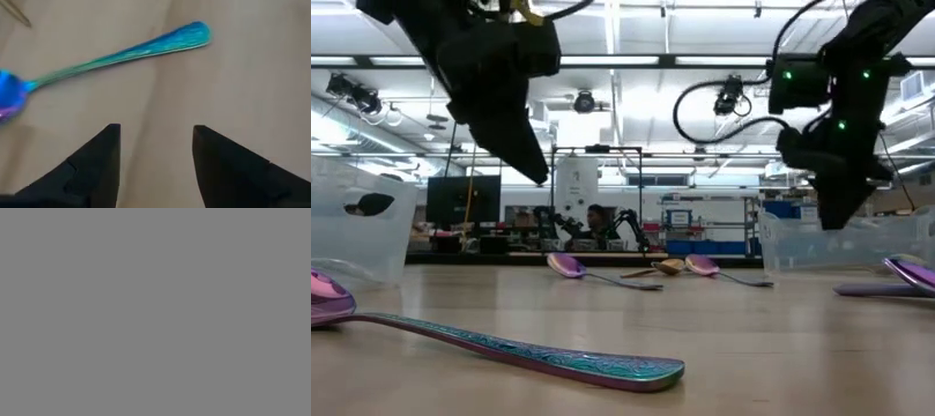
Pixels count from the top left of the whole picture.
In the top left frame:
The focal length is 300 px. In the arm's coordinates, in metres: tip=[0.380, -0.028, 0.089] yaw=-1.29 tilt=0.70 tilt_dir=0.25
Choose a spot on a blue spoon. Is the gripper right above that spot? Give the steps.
Blue spoon: at (23, 89)
Going straight down, the gripper lands at: (146, 167)
Error right in the image ≈ -0.083 m
Error up in the image ≈ 0.050 m
Image right, in the arm's axes = (cos(yaw), sin(yaw)) = (cos(-1.29), sin(-1.29)) = (0.277, -0.961)
Image up, in the arm's axes = (-sin(yaw), cos(yaw)) = (0.961, 0.277)
Move = error right × image right + error up × image up = -0.083 × (0.277, -0.961) + 0.050 × (0.961, 0.277) = (0.025, 0.094) m
New position = tip + move = (0.380, -0.028) + (0.025, 0.094) = (0.405, 0.066) m
Distance to move = √(0.025² + 0.094²) = 0.097 m
Lined up (within 0.02 m)? 0.097 ≥ 0.02, so no
